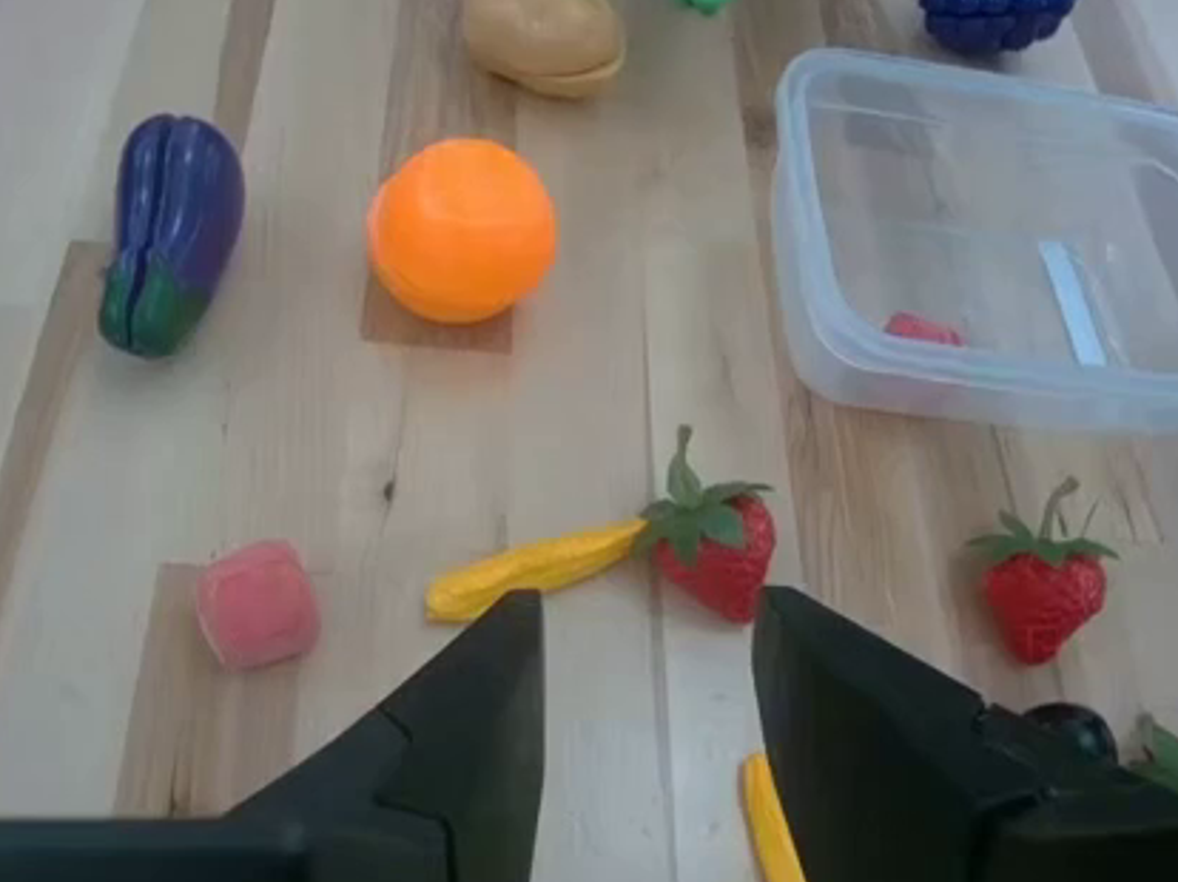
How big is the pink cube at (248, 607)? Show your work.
Actual span ≈ 2.5 cm
Edges: (200, 624), (308, 588)
Apparent span = sqrt((308 - 200)^2 + (624 - 588)^2) = 114 px
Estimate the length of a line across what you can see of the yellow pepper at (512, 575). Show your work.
Actual span ≈ 6.0 cm
Edges: (427, 605), (637, 533)
Apparent span = sqrt((637 - 427)^2 + (605 - 533)^2) = 222 px
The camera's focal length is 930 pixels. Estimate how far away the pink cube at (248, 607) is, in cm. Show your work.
Depth = focal length * actual span / apparent span = 930 * 2.5 / 114 = 20.4 cm
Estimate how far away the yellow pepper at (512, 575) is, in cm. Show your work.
Depth = focal length * actual span / apparent span = 930 * 6.0 / 222 = 25.1 cm
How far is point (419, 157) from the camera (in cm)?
26.1
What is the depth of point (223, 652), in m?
0.22
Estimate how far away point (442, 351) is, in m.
0.28
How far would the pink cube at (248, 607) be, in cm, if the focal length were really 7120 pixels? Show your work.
Depth = focal length * actual span / apparent span = 7120 * 2.5 / 114 = 156.1 cm
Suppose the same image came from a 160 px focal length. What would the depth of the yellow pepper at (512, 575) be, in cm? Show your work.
Depth = focal length * actual span / apparent span = 160 * 6.0 / 222 = 4.3 cm
